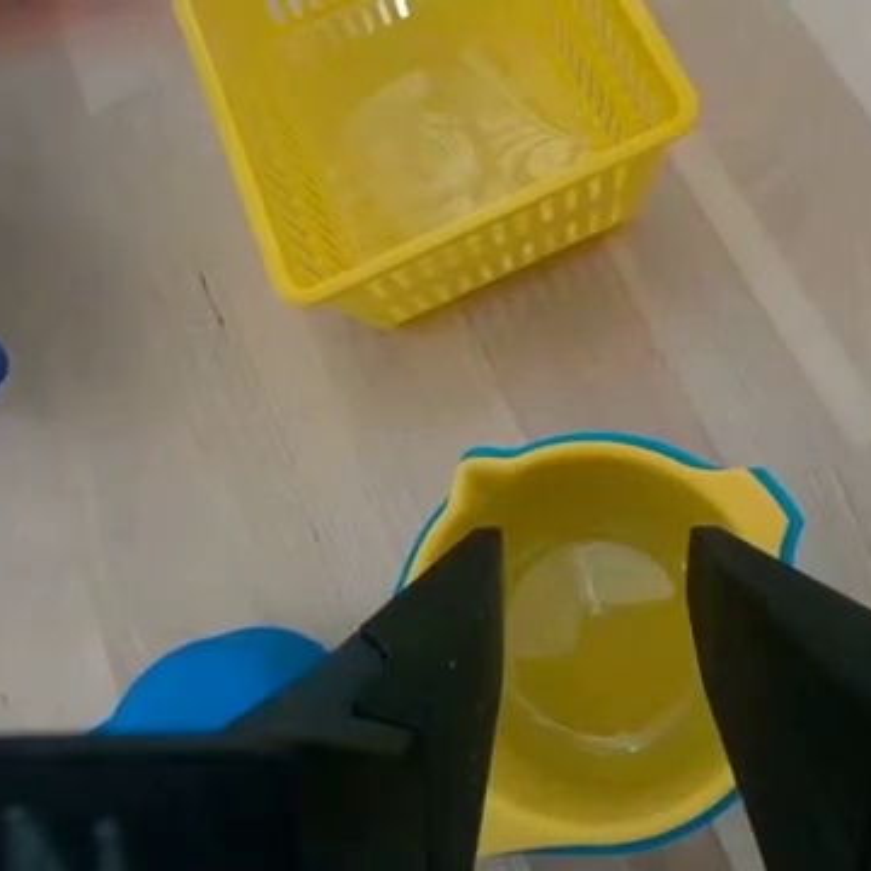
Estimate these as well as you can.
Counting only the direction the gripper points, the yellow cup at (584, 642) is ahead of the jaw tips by 3 in.
